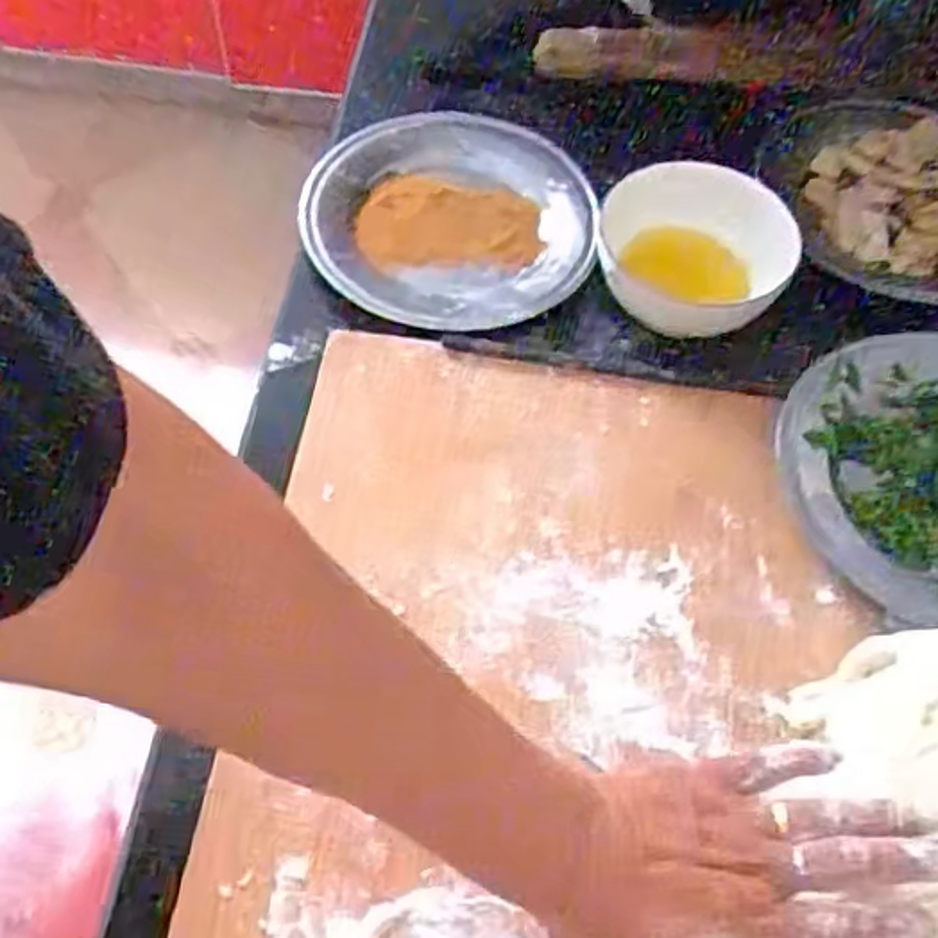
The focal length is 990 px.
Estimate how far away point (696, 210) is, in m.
0.64
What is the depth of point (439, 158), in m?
0.71
